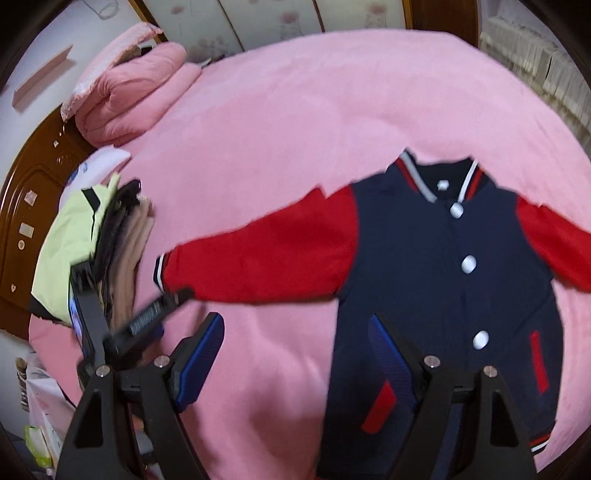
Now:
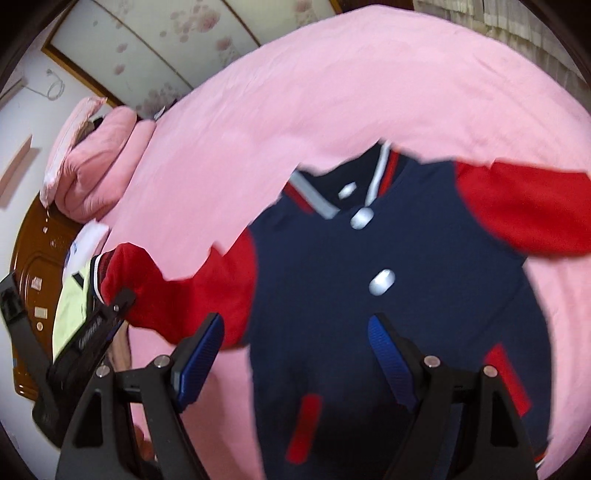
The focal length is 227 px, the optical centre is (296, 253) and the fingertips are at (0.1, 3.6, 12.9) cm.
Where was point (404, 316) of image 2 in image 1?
[480, 295]
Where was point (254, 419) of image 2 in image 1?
[328, 382]
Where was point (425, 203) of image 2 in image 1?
[497, 216]
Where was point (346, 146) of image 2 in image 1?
[437, 149]
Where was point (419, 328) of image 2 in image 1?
[488, 307]
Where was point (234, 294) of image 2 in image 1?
[338, 243]
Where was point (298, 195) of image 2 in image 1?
[407, 172]
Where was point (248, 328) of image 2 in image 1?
[346, 281]
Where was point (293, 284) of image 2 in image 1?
[399, 247]
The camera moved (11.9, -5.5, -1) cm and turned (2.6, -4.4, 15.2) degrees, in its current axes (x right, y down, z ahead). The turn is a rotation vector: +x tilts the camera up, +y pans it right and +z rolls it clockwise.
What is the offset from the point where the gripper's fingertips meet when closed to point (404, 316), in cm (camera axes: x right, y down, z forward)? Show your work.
In image 1: (480, 295)
Lens distortion: too large to triangulate
Estimated depth ~ 16.3 cm
Right of the camera ~ 8.7 cm
Down from the camera ~ 5.1 cm
From the fingertips = (right, down, depth) - fingertips = (8.7, 5.1, 16.3) - (0.1, 3.6, 12.9) = (8.6, 1.5, 3.4) cm
Between the fingers? no
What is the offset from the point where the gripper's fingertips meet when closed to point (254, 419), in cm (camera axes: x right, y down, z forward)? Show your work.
In image 1: (328, 382)
Lens distortion: too large to triangulate
Estimated depth ~ 18.3 cm
Right of the camera ~ -4.3 cm
Down from the camera ~ 17.0 cm
From the fingertips = (right, down, depth) - fingertips = (-4.3, 17.0, 18.3) - (0.1, 3.6, 12.9) = (-4.4, 13.4, 5.4) cm
Between the fingers? no
